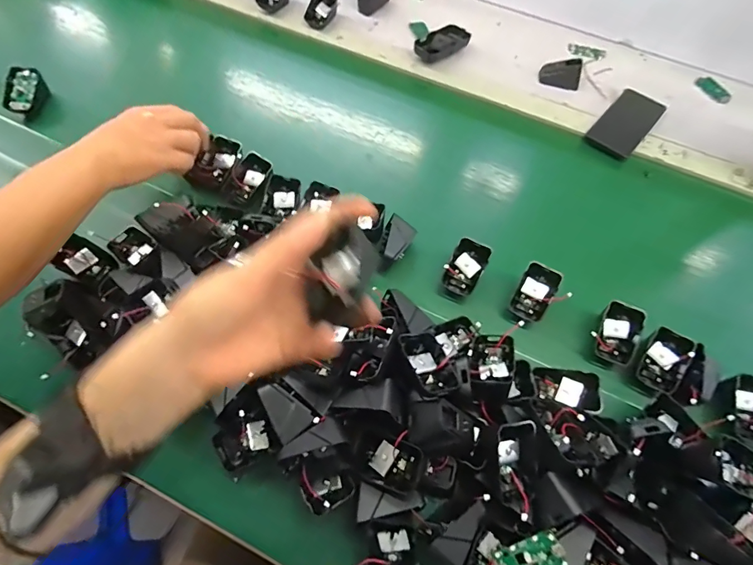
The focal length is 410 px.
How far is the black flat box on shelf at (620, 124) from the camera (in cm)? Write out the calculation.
Edge pixels: (648, 96), (602, 150)
Real size ≈ 11.7 cm
Size in pixels = √((648 - 602)² + (150 - 96)²) = 71 px
Distance from the camera = focal length · real size / size in pixels = 410 · 11.7 / 71 = 67.6 cm
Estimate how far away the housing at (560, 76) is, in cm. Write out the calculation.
Edge pixels: (538, 74), (581, 74)
Real size ≈ 7.4 cm
Size in pixels = 581 - 538 = 43 px
Distance from the camera = focal length · real size / size in pixels = 410 · 7.4 / 43 = 70.6 cm
